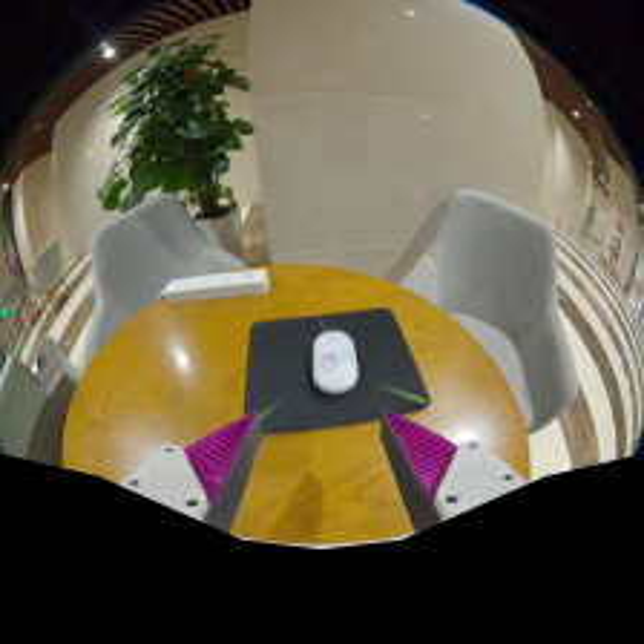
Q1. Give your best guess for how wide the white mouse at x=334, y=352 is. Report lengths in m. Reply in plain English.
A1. The width across the white mouse at x=334, y=352 works out to 0.054 m.

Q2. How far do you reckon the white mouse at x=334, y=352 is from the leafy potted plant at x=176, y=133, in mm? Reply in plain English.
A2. The Euclidean distance from the white mouse at x=334, y=352 to the leafy potted plant at x=176, y=133 measures 1391 mm.

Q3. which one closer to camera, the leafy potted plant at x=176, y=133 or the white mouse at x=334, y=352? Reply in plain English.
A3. In the comparison between the leafy potted plant at x=176, y=133 and the white mouse at x=334, y=352, the closer to the camera is the white mouse.

